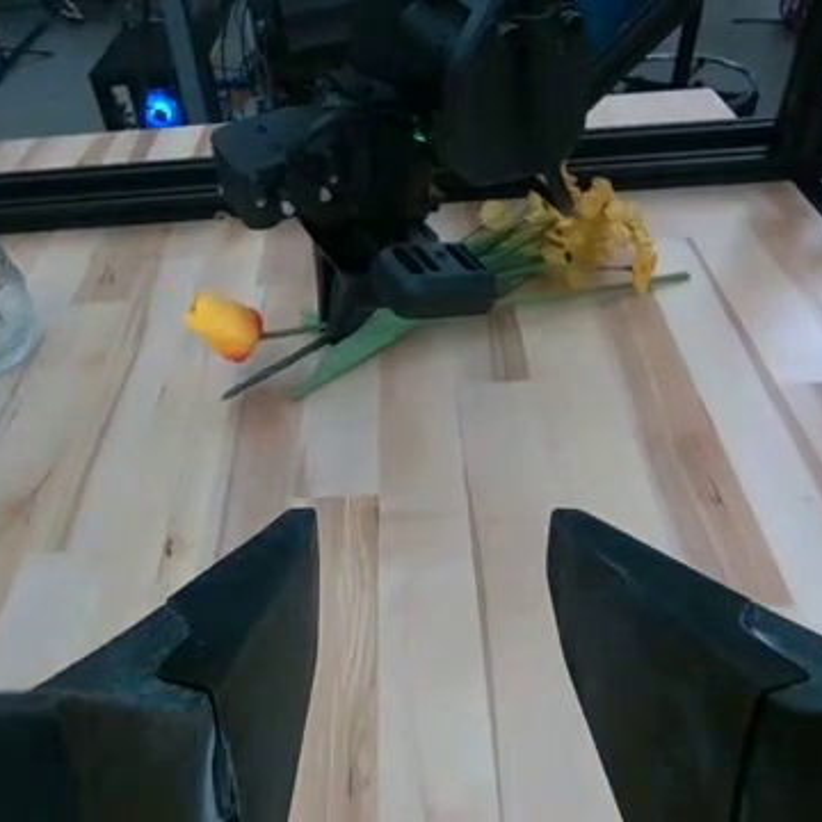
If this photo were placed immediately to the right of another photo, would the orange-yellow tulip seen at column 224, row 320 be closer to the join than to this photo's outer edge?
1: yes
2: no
1: yes
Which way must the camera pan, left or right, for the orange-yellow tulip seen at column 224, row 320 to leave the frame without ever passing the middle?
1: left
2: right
2: right
